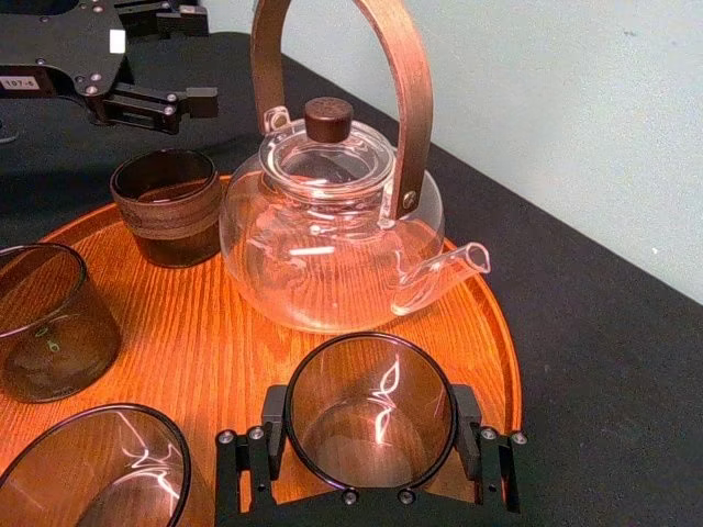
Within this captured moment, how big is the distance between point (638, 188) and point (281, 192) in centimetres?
26.6

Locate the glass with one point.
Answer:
(372, 407)

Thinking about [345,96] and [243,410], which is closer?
[243,410]

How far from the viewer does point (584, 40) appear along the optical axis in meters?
0.310

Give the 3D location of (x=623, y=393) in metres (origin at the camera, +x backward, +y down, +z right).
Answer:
(-0.255, 0.073, 0.160)

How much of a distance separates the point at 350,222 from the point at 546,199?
0.240m

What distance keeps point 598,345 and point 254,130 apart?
39.4 cm

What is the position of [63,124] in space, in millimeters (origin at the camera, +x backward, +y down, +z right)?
(-476, -162, -323)

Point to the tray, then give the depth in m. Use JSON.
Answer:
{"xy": [199, 331], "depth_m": 0.273}

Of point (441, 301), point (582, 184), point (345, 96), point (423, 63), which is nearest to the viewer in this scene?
point (423, 63)

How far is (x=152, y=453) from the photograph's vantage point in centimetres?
19.7

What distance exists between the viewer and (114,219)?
34.5 centimetres

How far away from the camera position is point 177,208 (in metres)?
0.278

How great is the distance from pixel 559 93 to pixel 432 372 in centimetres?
27.6

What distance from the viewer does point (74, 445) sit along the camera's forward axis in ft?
0.568

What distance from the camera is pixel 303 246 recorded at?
0.236 m

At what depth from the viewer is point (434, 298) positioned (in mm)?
239

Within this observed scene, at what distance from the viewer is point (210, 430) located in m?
0.226

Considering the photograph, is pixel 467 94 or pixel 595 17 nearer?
pixel 595 17
